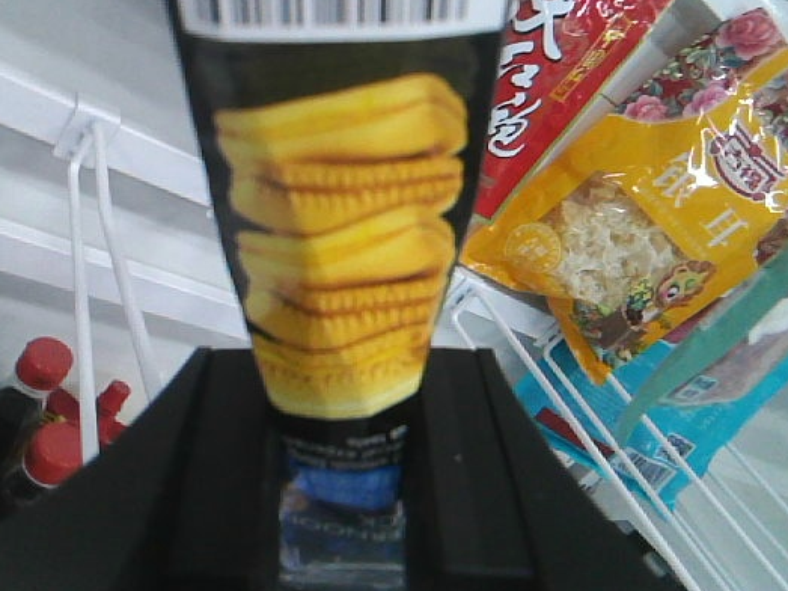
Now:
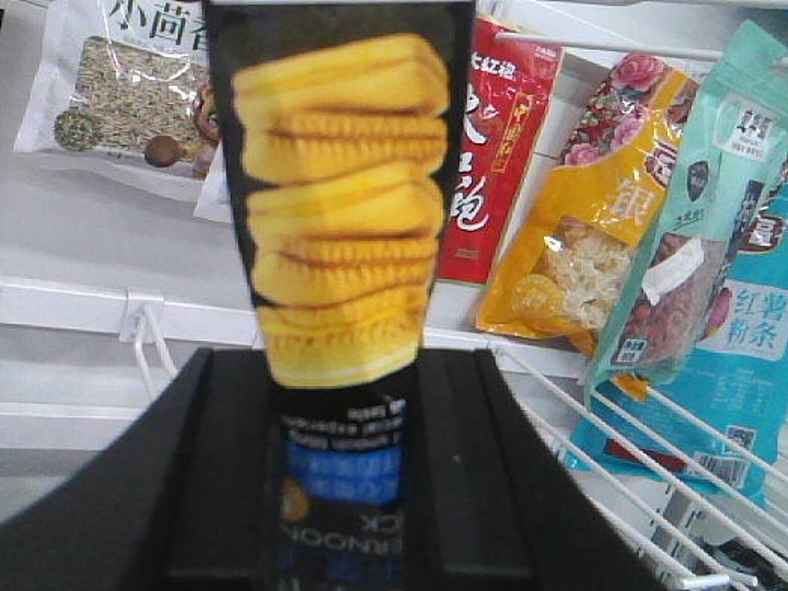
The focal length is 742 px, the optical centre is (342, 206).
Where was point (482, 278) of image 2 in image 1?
[489, 212]
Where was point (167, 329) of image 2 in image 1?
[115, 159]
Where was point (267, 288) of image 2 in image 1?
moved
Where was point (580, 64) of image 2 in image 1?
[690, 3]
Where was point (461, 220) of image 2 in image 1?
[494, 143]
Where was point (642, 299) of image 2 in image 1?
[745, 333]
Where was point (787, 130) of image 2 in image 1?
out of view
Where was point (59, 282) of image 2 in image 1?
out of view
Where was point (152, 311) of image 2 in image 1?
[103, 132]
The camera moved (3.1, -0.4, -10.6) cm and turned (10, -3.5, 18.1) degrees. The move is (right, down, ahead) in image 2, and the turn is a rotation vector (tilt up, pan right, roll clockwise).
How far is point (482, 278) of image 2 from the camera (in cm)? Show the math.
Match in image 1: (489, 212)
Lens distortion: small
Without the rotation = (489, 212) rotated by (-10, 3.5, -18.1) degrees = (553, 287)
Shift in x = 553 - 482 = 71 px
Pixels from centre = 553 - 342 = 211 px
Depth = (focal length * move right - pixels from centre * move ahead) / shift = (742 * 3.1 - 211 * (-10.6)) / 71 = (2300.2 - (-2236.6)) / 71 = 4536.8 / 71 = 63.9 cm
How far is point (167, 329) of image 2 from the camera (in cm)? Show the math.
Match in image 1: (115, 159)
Lens distortion: small
Without the rotation = (115, 159) rotated by (-10, 3.5, -18.1) degrees = (178, 352)
Shift in y = 352 - 329 = 23 px
Pixels from centre = 352 - 206 = 146 px
Depth = (focal length * move down - pixels from centre * move ahead) / shift = (742 * (-0.4) - 146 * (-10.6)) / 23 = (-296.8 - (-1547.6)) / 23 = 1250.8 / 23 = 54.4 cm
